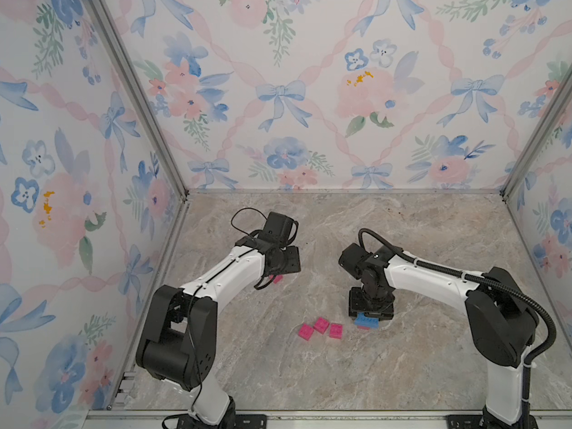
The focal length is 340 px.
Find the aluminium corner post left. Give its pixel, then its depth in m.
(176, 175), 1.183 m
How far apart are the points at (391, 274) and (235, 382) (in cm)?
48.5
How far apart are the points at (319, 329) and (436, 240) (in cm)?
48.3
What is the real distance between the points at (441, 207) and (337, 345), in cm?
61.5
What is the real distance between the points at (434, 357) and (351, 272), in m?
0.33
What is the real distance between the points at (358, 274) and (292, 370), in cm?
30.3
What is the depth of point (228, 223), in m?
1.15
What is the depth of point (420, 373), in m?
0.84
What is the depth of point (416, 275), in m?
0.61
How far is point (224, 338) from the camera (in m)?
0.90
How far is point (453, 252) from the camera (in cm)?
107.1
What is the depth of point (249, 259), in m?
0.62
